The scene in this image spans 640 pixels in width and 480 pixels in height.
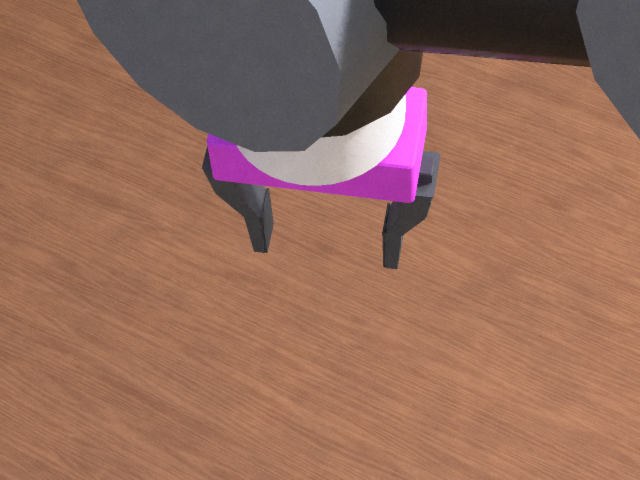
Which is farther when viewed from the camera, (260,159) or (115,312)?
(115,312)

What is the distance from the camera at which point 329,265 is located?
226.1cm

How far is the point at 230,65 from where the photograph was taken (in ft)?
1.800

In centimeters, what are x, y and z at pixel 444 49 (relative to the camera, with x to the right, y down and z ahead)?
(3.8, -5.8, 53.9)

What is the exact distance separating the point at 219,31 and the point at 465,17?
7.8 centimetres

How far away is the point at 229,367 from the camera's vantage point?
2.173 m

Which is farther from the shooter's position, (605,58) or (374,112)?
(374,112)

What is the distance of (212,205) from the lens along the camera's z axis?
2359 mm

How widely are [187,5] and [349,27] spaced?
2.14 inches

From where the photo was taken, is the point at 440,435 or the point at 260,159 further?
the point at 440,435

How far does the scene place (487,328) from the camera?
215.9 centimetres

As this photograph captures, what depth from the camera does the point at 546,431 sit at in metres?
2.047

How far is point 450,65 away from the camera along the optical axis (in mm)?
2476

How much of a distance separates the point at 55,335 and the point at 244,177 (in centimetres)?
160.2

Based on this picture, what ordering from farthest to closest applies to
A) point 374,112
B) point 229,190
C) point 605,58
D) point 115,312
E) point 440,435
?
point 115,312
point 440,435
point 229,190
point 374,112
point 605,58

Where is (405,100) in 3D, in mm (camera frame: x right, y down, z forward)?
(32, -53, 670)

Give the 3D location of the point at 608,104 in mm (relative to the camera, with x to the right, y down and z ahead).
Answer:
(389, -183, 2384)

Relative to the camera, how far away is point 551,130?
7.763 ft

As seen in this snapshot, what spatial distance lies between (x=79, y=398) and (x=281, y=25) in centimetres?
169.8

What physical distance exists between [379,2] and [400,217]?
19.2 centimetres

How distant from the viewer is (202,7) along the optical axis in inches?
21.07

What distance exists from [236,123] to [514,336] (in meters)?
1.604

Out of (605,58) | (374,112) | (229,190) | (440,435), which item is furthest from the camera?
(440,435)
